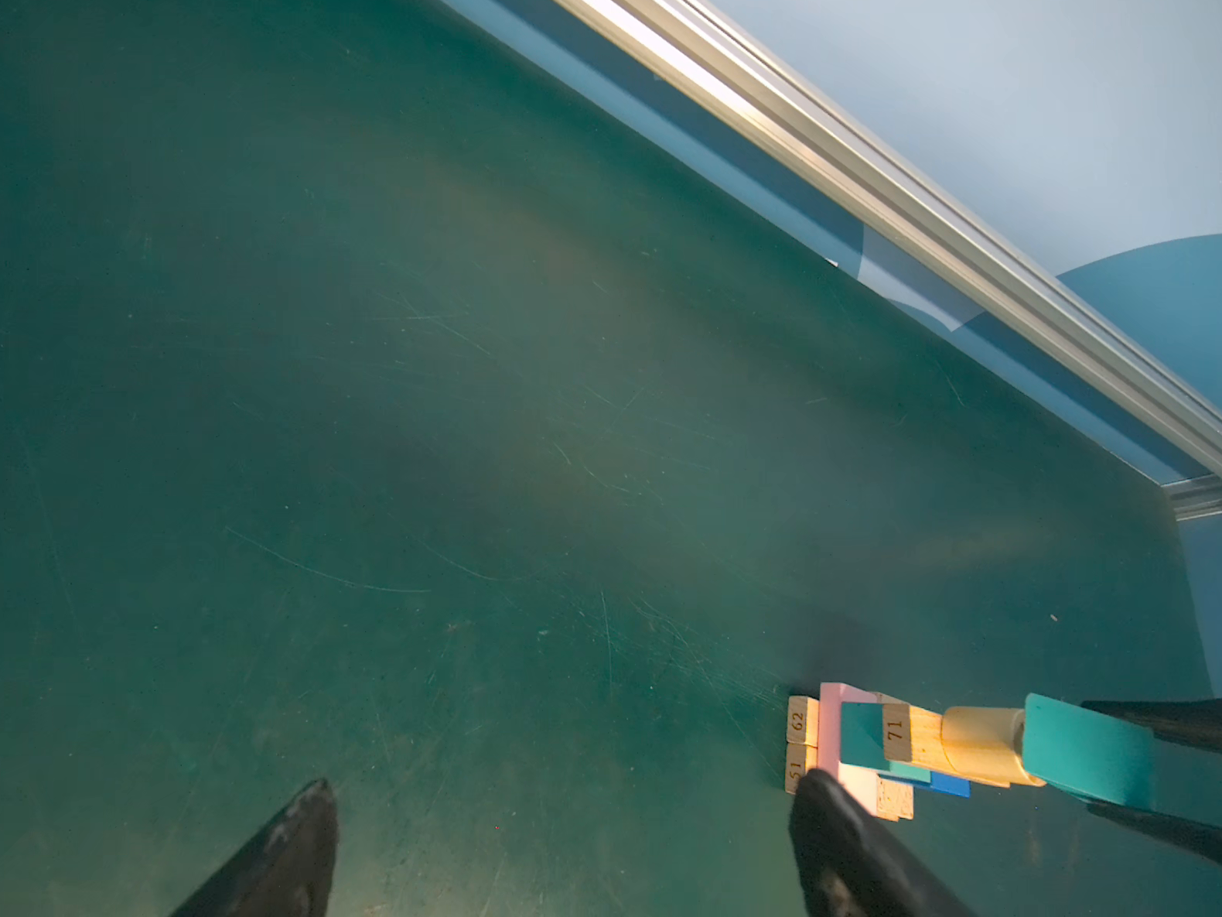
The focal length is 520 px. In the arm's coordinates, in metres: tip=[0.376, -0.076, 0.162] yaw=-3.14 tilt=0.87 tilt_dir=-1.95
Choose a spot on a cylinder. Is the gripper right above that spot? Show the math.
Cylinder: at (984, 744)
Going straight down, the gripper lands at: (417, 731)
Offset right in the picture ≈ 0.237 m
Offset up in the picture ≈ -0.006 m
Picture right, in the arm's axes = (cos(yaw), sin(yaw)) = (cos(-3.14), sin(-3.14)) = (-1.000, -0.002)
Picture up, in the arm's axes = (-sin(yaw), cos(yaw)) = (0.002, -1.000)
Move = offset right × picture right + offset up × picture up = 0.237 × (-1.000, -0.002) + (-0.006) × (0.002, -1.000) = (-0.237, 0.006) m
Goal = tip + move = (0.376, -0.076) + (-0.237, 0.006) = (0.139, -0.070) m
Length of the move = √((-0.237)² + 0.006²) = 0.237 m
Lined up (within 0.02 m)? 0.237 ≥ 0.02, so no
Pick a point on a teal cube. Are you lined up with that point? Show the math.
Teal cube: at (864, 736)
Going straight down, the gripper lands at: (417, 731)
Offset right in the picture ≈ 0.220 m
Offset up in the picture ≈ -0.006 m
Picture right, in the arm's axes = (cos(yaw), sin(yaw)) = (cos(-3.14), sin(-3.14)) = (-1.000, -0.002)
Picture up, in the arm's axes = (-sin(yaw), cos(yaw)) = (0.002, -1.000)
Move = offset right × picture right + offset up × picture up = 0.220 × (-1.000, -0.002) + (-0.006) × (0.002, -1.000) = (-0.220, 0.006) m
Goal = tip + move = (0.376, -0.076) + (-0.220, 0.006) = (0.156, -0.070) m
Length of the move = √((-0.220)² + 0.006²) = 0.220 m
Lined up (within 0.02 m)? 0.220 ≥ 0.02, so no
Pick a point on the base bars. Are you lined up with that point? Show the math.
Base bars: at (802, 720)
Going straight down, the gripper lands at: (417, 731)
Offset right in the picture ≈ 0.214 m
Offset up in the picture ≈ -0.001 m
Picture right, in the arm's axes = (cos(yaw), sin(yaw)) = (cos(-3.14), sin(-3.14)) = (-1.000, -0.002)
Picture up, in the arm's axes = (-sin(yaw), cos(yaw)) = (0.002, -1.000)
Move = offset right × picture right + offset up × picture up = 0.214 × (-1.000, -0.002) + (-0.001) × (0.002, -1.000) = (-0.214, 0.001) m
Goal = tip + move = (0.376, -0.076) + (-0.214, 0.001) = (0.162, -0.075) m
Length of the move = √((-0.214)² + 0.001²) = 0.214 m
Lined up (within 0.02 m)? 0.214 ≥ 0.02, so no
